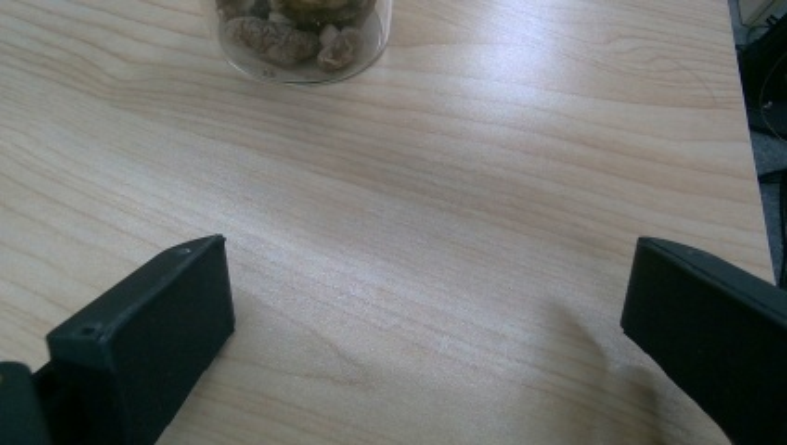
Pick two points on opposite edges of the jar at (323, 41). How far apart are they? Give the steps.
Physical size ≈ 5.7 cm
Edge pixels: (218, 41), (387, 41)
Size in the image = 387 − 218 = 169 px
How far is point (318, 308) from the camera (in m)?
0.099
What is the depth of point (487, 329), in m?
0.100
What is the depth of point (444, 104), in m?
0.137
